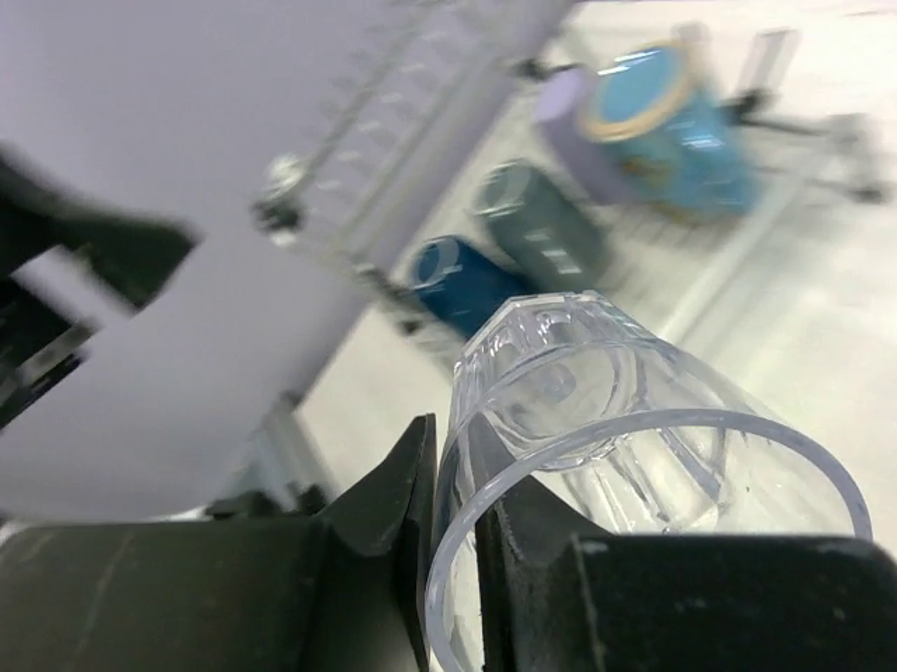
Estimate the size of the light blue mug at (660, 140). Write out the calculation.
Physical size ≈ 13.6 cm
Edge pixels: (620, 56), (699, 220)
Apparent size = sqrt((699 - 620)^2 + (220 - 56)^2) = 182 px
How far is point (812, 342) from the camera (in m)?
0.39
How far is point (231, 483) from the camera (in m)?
0.84
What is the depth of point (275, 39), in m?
0.62
